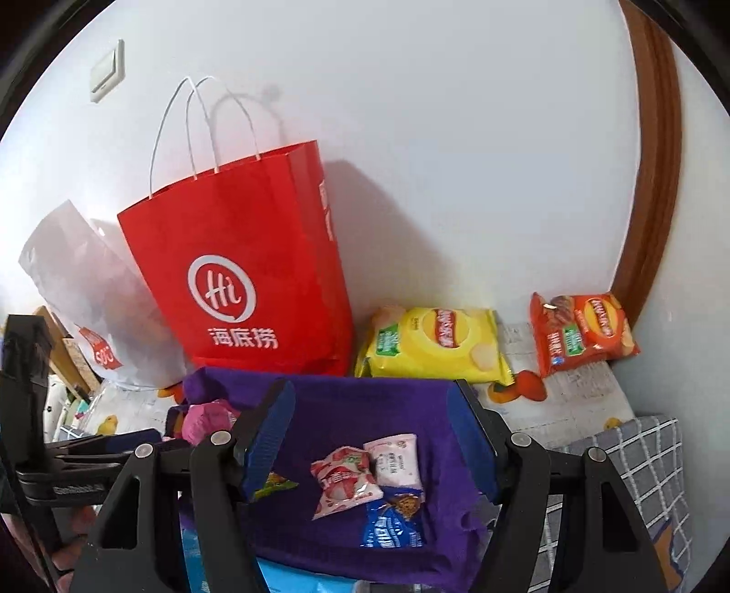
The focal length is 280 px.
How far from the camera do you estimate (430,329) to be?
33.8 cm

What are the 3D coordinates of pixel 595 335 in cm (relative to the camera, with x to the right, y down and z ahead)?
(31.1, 3.6, 29.7)

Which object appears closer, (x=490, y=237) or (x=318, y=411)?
(x=318, y=411)

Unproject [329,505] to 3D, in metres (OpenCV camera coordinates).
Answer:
(-0.035, 0.167, 0.195)

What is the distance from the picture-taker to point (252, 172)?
0.182 meters

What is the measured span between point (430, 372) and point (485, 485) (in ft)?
0.791

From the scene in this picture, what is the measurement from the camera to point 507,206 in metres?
0.301

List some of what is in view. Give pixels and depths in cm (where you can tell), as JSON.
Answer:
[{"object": "white-pink pack", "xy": [394, 458], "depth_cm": 23.6}, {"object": "purple cloth", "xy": [366, 411], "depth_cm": 29.5}, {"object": "blue cookie pack", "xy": [392, 520], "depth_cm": 18.4}, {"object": "strawberry pack", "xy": [343, 478], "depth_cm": 20.9}, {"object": "white plastic bag", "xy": [76, 291]}, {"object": "red paper bag", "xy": [237, 282], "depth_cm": 25.0}]

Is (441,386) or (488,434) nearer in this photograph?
(488,434)

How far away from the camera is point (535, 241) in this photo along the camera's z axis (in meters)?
0.324

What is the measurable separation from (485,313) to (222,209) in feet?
1.109

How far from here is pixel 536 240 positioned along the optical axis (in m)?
0.324

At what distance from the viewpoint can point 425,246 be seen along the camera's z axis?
0.339 metres

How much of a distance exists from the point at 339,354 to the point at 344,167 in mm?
208

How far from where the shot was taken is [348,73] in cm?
21.4

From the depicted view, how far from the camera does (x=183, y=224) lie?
0.695 ft

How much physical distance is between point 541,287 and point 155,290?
52.2 cm

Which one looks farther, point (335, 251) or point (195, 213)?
point (335, 251)
